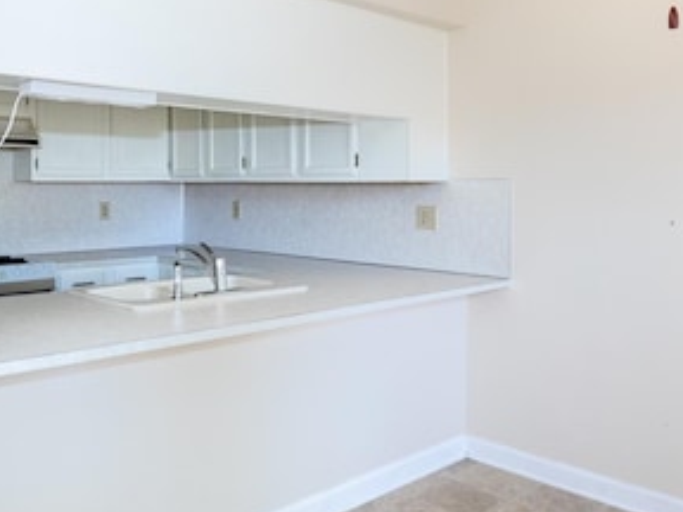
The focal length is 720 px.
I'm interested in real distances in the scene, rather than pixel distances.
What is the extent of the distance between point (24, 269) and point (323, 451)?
1.84 metres

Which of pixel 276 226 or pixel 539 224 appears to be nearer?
pixel 539 224

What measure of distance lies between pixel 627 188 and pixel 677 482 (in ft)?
3.73

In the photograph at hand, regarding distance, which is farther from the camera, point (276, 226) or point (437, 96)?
point (276, 226)

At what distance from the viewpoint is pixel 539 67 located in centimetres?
315

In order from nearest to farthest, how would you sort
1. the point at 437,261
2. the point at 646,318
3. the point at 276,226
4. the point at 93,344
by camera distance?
the point at 93,344
the point at 646,318
the point at 437,261
the point at 276,226

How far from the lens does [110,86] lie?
2147 millimetres

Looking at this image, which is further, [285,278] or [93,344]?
[285,278]

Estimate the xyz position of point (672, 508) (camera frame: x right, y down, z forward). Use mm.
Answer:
(1249, 949, 2957)

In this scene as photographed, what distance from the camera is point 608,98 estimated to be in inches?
117

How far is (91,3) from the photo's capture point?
205cm

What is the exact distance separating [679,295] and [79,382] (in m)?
2.19

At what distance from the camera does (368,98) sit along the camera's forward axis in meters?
3.04

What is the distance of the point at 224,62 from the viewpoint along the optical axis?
8.04ft

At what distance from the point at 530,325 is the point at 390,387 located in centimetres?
69

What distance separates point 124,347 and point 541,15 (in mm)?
2277

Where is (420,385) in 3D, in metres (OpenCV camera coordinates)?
(0.34, 0.56, 3.30)

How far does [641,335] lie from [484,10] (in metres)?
1.56

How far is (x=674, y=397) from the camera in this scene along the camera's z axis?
9.59ft

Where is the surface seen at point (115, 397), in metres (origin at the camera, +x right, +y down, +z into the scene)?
(-0.69, 0.42, 2.18)

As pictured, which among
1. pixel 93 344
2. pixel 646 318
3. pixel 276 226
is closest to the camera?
pixel 93 344

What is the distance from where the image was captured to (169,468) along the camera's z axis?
92.1 inches

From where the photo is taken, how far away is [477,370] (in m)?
3.51
